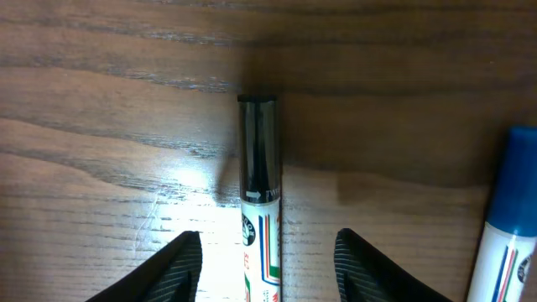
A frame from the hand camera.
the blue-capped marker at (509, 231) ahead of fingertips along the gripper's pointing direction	0.3in
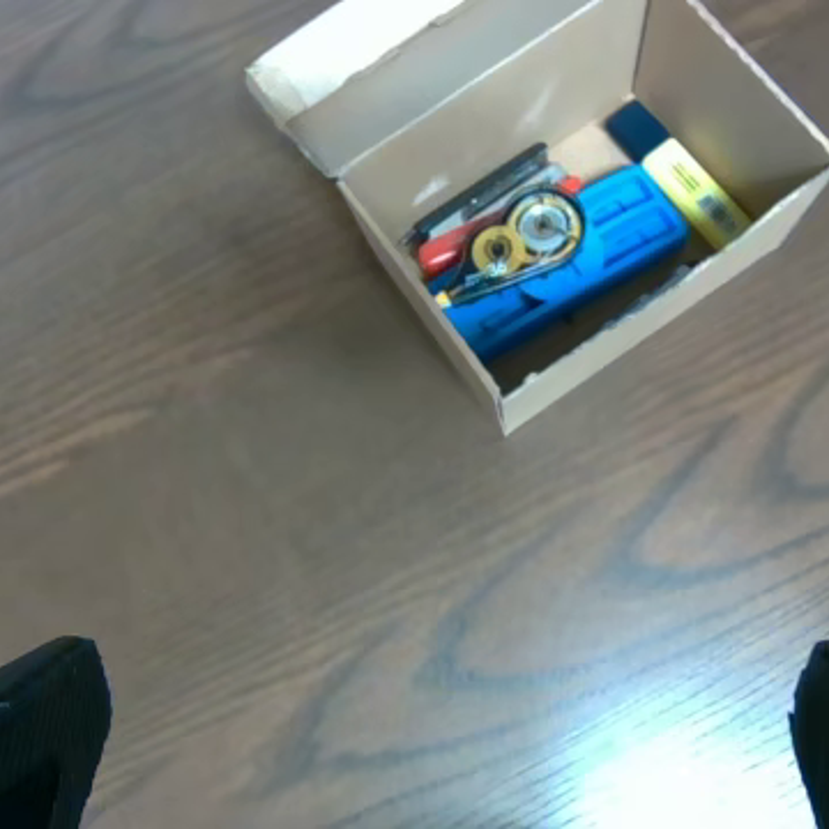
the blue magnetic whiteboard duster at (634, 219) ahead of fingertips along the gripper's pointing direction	13.7in
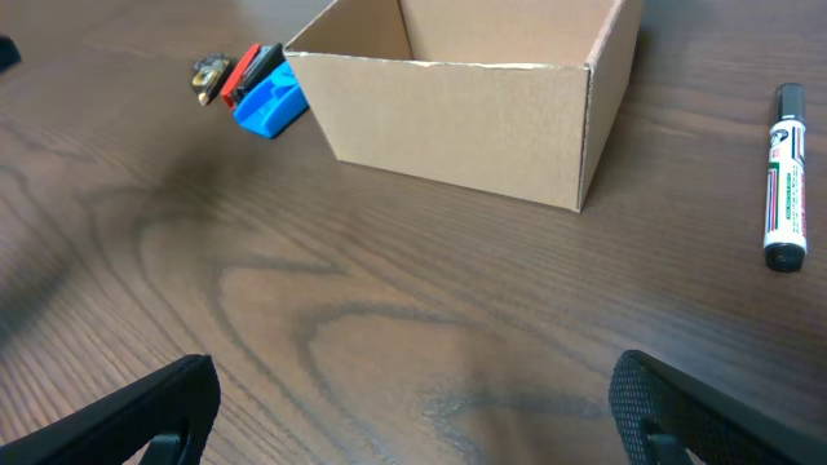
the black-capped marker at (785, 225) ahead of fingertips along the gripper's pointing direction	4.6in
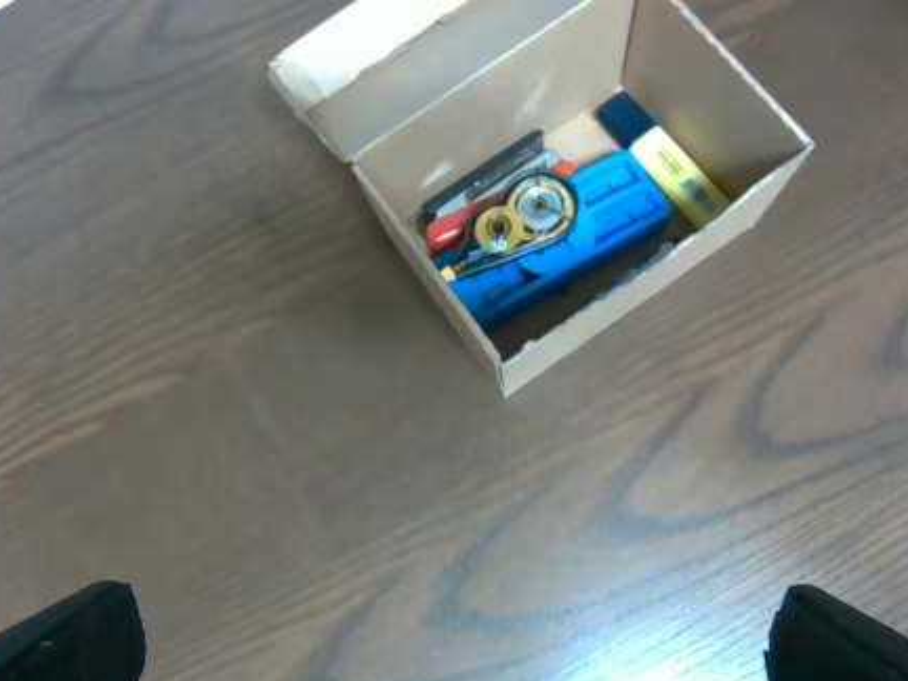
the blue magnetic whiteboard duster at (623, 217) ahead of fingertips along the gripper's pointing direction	13.5in
